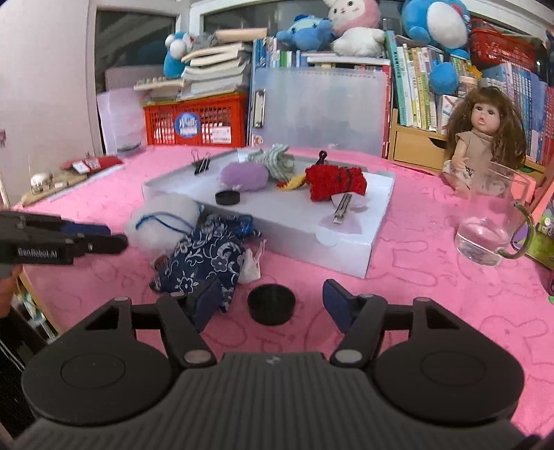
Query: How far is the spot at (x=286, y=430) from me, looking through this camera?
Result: 3.4 cm
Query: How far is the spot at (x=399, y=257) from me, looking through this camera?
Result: 23.3 cm
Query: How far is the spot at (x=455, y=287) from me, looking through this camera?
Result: 18.9 cm
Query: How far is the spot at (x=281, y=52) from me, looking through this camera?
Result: 54.9 cm
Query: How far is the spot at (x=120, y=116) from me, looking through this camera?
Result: 65.8 cm
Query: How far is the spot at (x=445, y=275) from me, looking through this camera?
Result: 20.3 cm
